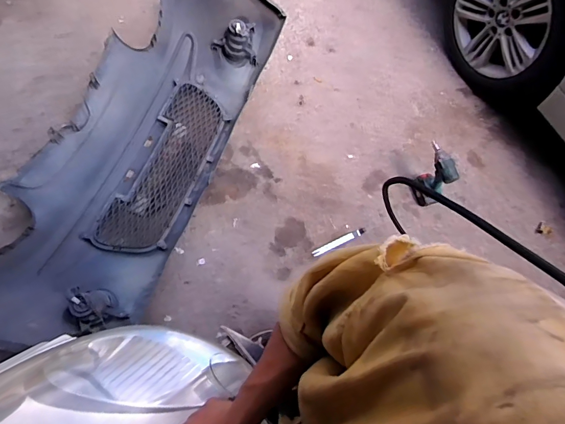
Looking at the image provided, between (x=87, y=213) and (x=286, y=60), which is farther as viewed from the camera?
(x=286, y=60)

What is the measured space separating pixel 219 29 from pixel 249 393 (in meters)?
1.71

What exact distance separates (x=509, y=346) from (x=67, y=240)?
5.251ft

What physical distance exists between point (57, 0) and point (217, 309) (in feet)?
6.07

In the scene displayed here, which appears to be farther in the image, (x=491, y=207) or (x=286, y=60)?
(x=286, y=60)

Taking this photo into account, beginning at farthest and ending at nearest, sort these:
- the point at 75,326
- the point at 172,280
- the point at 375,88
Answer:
the point at 375,88 > the point at 172,280 > the point at 75,326

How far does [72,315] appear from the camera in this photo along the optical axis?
1239 mm

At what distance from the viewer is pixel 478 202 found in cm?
175.0

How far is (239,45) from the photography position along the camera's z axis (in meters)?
1.80

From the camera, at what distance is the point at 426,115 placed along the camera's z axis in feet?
6.18

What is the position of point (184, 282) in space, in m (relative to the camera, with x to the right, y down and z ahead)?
(-0.391, 0.281, 1.553)

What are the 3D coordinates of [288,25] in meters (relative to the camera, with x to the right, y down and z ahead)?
(0.034, -0.981, 2.058)

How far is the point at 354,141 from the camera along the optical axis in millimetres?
1825

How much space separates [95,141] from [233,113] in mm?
600

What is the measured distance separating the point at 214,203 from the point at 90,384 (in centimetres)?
102.8

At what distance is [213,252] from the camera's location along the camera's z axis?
1606 mm

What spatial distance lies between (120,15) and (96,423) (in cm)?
208.4

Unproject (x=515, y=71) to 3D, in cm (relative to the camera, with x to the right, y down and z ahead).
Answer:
(103.1, -62.4, 173.0)

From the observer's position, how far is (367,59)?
200.8 centimetres

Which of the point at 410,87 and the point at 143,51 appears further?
the point at 410,87

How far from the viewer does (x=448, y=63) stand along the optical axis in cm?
207.6

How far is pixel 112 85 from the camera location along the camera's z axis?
5.482 ft

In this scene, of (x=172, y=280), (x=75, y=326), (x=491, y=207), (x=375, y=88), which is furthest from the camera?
(x=375, y=88)
